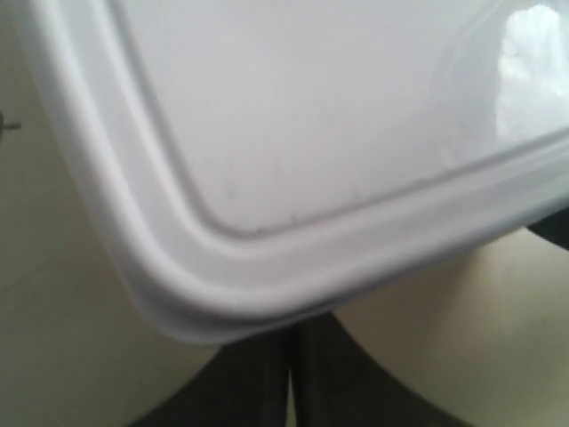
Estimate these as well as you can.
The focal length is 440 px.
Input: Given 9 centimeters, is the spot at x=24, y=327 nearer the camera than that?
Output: no
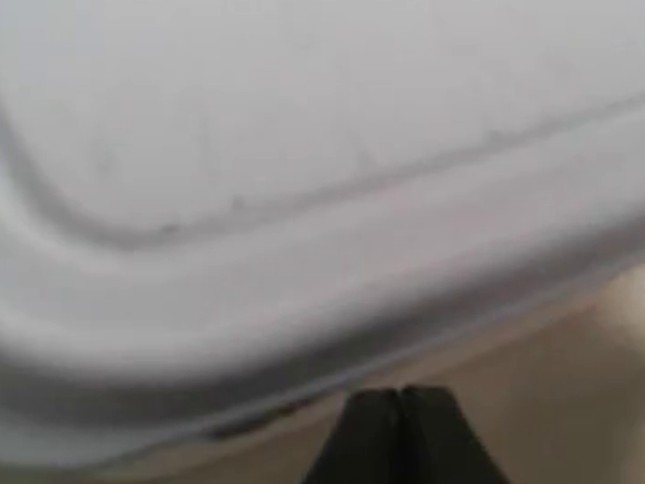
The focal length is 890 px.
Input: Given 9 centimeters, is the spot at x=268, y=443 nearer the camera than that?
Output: no
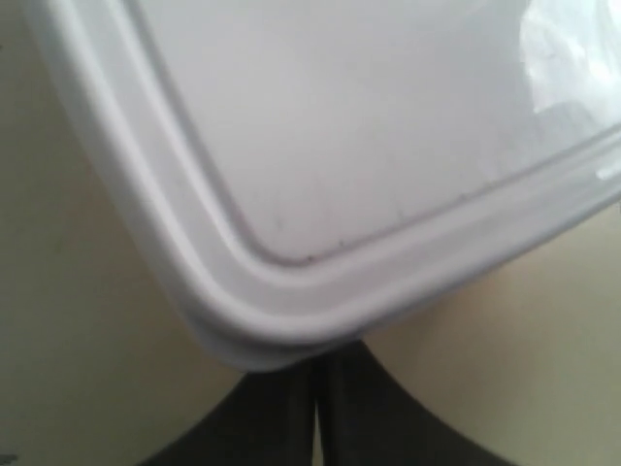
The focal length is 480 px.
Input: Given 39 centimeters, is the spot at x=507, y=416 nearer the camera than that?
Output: yes
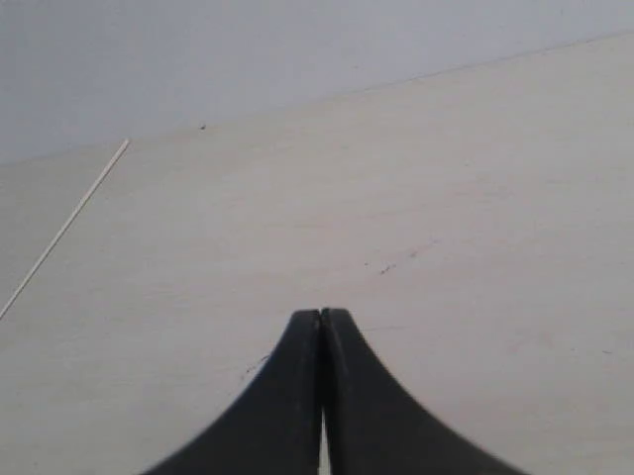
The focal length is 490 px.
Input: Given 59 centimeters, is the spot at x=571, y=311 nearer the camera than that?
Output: yes
